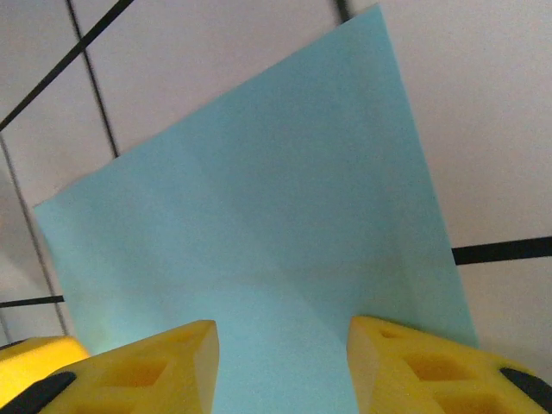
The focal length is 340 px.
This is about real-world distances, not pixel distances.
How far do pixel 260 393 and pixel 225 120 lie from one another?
0.303 feet

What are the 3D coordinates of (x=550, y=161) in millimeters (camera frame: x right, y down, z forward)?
(51, -9, 63)

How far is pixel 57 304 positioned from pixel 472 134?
0.219 metres

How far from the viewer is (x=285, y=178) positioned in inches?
3.71

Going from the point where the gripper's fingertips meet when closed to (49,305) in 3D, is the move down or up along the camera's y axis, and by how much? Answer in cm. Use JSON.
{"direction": "down", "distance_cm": 2.2}

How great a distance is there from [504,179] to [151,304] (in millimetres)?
131

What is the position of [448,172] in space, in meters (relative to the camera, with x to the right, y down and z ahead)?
(0.037, -0.008, 0.072)

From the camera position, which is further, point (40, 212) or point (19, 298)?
point (19, 298)

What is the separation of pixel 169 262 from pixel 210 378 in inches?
2.17

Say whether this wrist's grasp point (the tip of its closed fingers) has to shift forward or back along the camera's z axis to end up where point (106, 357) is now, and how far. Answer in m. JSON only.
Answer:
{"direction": "back", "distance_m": 0.023}

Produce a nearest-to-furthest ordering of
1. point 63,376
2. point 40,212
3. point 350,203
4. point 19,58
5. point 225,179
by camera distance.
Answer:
point 63,376 < point 350,203 < point 225,179 < point 19,58 < point 40,212

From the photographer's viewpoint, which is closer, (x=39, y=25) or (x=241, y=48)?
(x=241, y=48)

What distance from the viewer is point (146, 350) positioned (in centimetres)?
7.3

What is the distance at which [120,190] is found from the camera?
5.41 inches

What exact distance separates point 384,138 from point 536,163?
0.096 ft

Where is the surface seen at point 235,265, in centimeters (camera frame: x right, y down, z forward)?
(-1.3, 1.8, 11.1)

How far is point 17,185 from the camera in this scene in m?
0.189

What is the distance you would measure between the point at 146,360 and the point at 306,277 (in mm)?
46

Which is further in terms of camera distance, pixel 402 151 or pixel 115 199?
pixel 115 199

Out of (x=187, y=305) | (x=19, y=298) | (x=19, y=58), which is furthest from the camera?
(x=19, y=298)

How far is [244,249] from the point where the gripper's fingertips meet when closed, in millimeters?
29

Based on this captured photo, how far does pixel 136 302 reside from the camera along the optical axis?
0.148m

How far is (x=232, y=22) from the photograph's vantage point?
0.306 feet

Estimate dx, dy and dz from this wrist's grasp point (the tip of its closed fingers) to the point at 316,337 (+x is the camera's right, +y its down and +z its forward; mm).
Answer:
(10, 3, 7)

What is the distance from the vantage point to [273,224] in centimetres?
10.0

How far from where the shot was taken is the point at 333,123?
0.275ft

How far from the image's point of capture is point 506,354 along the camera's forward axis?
0.241 ft
